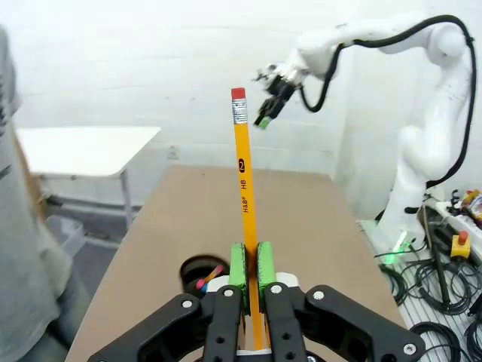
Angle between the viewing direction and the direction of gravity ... 63°
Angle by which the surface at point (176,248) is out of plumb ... 90°
